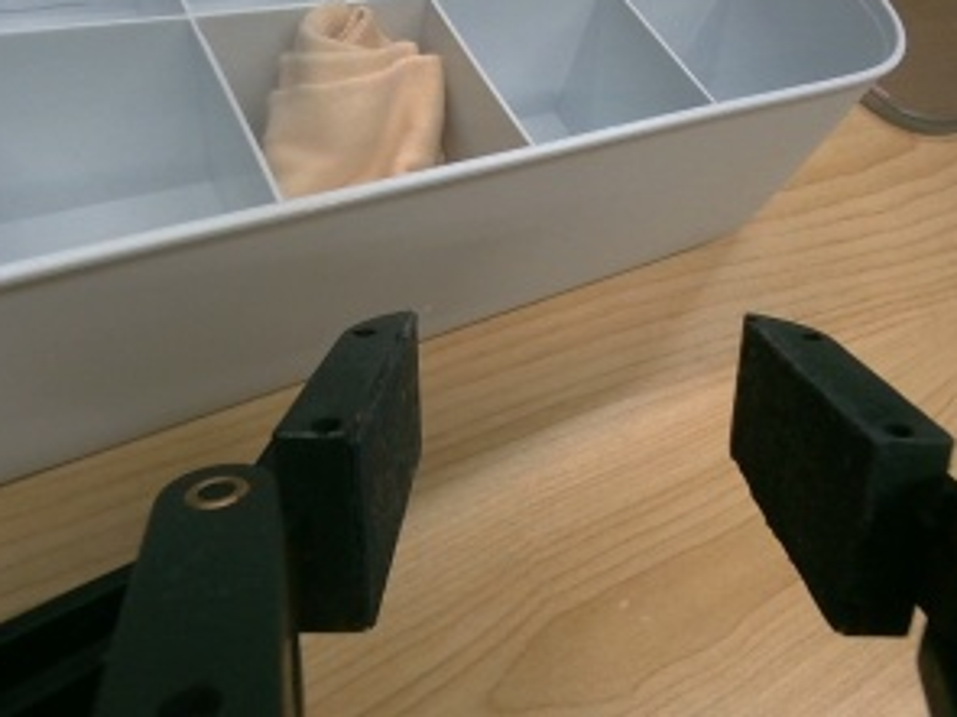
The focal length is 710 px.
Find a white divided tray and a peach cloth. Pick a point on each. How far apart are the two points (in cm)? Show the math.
White divided tray: at (605, 215), depth ≈ 17.9 cm
Peach cloth: at (358, 98), depth ≈ 17.2 cm
Difference in the image plane ≈ 6.7 cm
Depth difference = 17.9 − 17.2 = 0.7 cm
Total distance = √(difference in the image plane² + depth difference²) = √(6.7² + 0.7²) = 6.7 cm
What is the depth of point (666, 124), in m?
0.151
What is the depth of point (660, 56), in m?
0.207
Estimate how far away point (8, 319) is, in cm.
10.5
